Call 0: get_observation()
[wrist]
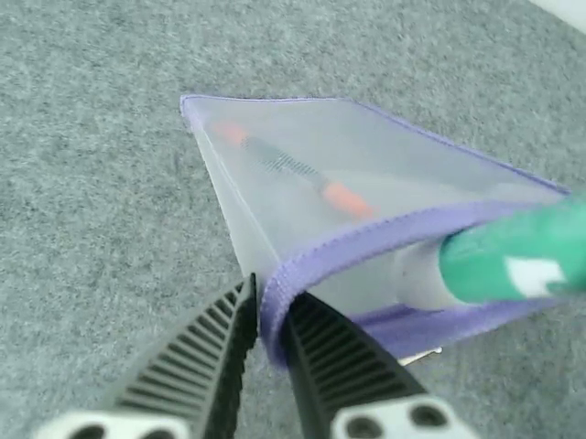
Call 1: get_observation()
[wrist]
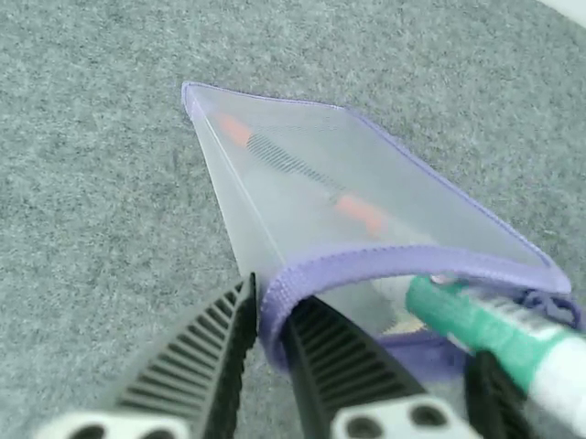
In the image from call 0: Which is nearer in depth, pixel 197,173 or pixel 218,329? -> pixel 218,329
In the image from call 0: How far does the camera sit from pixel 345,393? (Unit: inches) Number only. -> 3.3
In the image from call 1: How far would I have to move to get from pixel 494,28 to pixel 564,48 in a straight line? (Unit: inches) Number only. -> 2.9
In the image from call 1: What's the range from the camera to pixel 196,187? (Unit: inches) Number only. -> 10.8
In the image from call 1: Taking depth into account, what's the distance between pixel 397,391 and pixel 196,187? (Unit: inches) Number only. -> 8.5
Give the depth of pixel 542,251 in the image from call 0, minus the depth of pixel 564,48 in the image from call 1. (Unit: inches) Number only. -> -11.2
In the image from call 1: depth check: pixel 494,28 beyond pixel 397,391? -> yes
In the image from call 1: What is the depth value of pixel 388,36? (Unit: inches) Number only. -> 13.0
